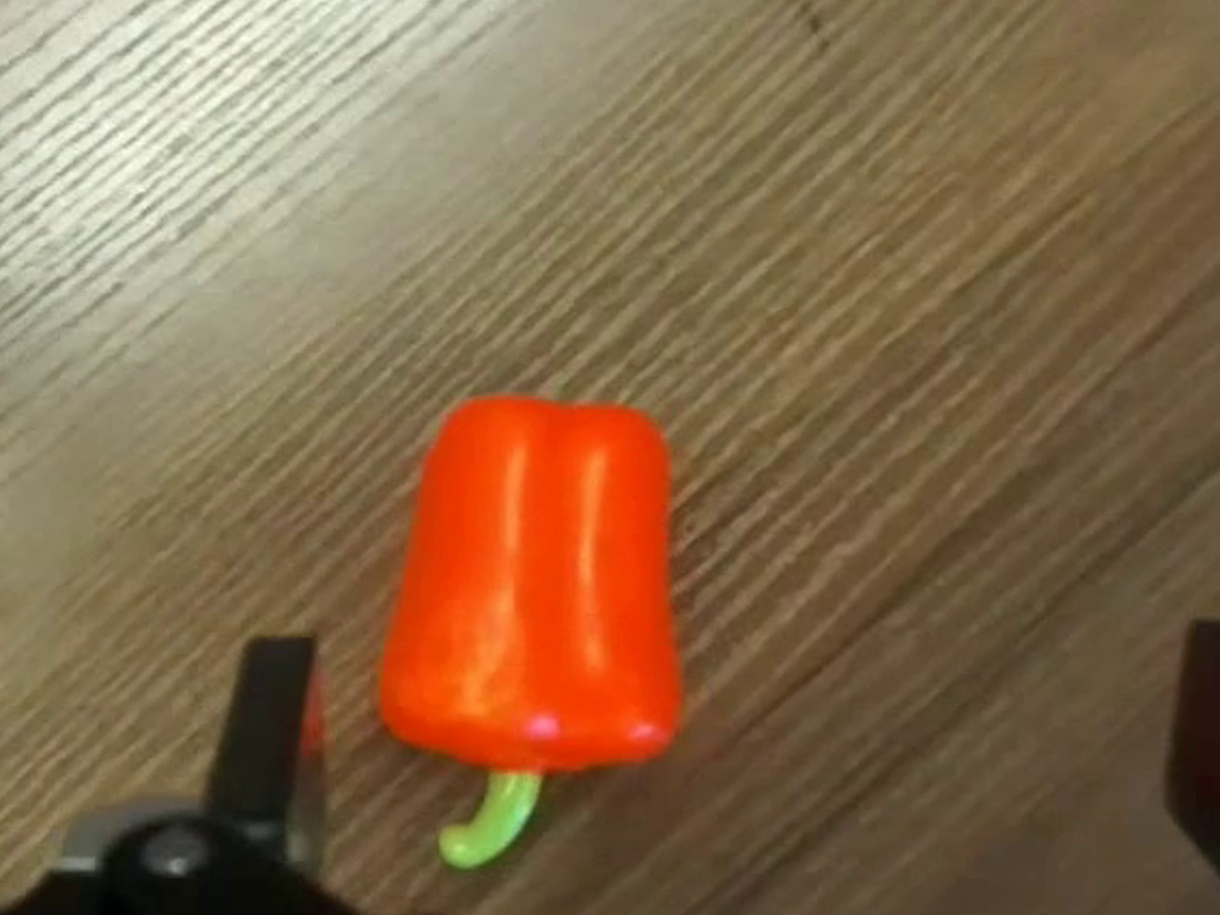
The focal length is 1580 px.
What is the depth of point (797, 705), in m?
0.281
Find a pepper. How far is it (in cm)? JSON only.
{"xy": [536, 595], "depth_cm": 24.3}
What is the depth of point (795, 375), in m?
0.283
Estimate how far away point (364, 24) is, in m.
0.281
